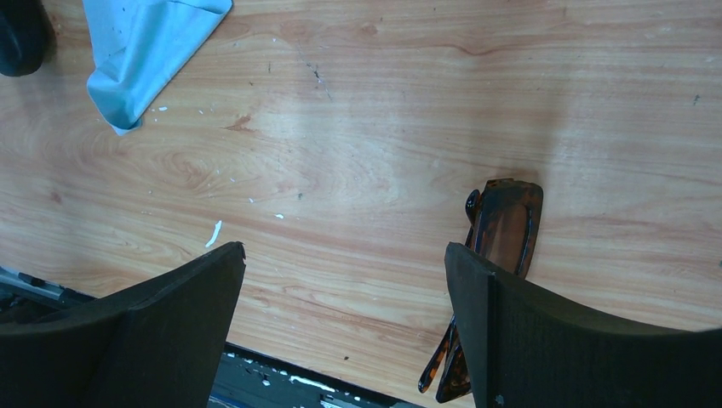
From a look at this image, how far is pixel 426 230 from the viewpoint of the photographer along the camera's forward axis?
0.752 ft

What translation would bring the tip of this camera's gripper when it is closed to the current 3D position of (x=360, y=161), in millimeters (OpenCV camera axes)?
(8, -45, 83)

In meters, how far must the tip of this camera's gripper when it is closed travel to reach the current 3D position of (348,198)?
0.097

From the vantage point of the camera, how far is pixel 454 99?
0.655 feet

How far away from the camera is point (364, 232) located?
0.247m

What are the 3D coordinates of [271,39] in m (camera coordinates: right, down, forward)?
(-0.054, -0.103, 0.230)

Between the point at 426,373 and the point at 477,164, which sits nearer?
the point at 477,164

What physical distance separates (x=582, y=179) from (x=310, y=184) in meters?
0.162

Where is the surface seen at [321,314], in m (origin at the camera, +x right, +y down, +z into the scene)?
(-0.028, 0.088, 0.285)

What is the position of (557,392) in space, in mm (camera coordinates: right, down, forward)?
(36, 35, 66)

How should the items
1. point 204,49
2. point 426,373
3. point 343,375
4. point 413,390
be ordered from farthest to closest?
point 343,375
point 413,390
point 204,49
point 426,373

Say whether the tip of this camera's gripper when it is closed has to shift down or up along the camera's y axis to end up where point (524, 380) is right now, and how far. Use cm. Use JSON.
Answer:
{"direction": "down", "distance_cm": 1.9}

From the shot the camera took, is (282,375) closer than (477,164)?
No

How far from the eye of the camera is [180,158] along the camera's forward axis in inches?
11.46

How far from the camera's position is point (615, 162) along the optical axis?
180mm

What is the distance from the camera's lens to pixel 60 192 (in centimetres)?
37.0

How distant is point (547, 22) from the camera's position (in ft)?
0.567

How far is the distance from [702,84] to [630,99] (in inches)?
1.01

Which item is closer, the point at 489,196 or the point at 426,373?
the point at 489,196

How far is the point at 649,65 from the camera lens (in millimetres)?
163

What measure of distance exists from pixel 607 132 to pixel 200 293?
0.192 m

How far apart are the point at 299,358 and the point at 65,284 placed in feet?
1.040

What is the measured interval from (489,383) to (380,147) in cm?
15.2

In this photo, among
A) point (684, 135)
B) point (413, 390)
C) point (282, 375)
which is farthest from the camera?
point (282, 375)

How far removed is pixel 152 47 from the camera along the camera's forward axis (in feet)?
0.848

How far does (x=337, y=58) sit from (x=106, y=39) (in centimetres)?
19.8

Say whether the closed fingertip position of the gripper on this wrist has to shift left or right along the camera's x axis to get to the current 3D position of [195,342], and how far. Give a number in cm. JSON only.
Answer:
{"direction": "left", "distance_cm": 4.1}
